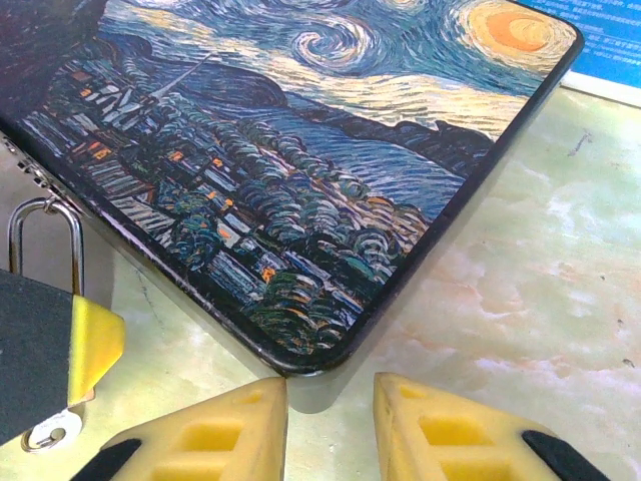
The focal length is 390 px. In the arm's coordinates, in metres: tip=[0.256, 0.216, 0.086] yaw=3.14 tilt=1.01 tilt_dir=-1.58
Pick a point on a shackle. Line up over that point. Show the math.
Shackle: at (45, 242)
Spot straight below the gripper: (330, 394)
Error right in the picture ≈ -0.147 m
Error up in the picture ≈ 0.093 m
Picture right, in the arm's axes = (cos(yaw), sin(yaw)) = (cos(3.14), sin(3.14)) = (-1.000, 0.002)
Picture up, in the arm's axes = (-sin(yaw), cos(yaw)) = (-0.002, -1.000)
Move = error right × picture right + error up × picture up = -0.147 × (-1.000, 0.002) + 0.093 × (-0.002, -1.000) = (0.147, -0.093) m
Target = tip + move = (0.256, 0.216) + (0.147, -0.093) = (0.403, 0.123) m
Length of the move = √(0.147² + (-0.093)²) = 0.174 m
Lined up before moving (within 0.02 m)? 0.174 ≥ 0.02, so no
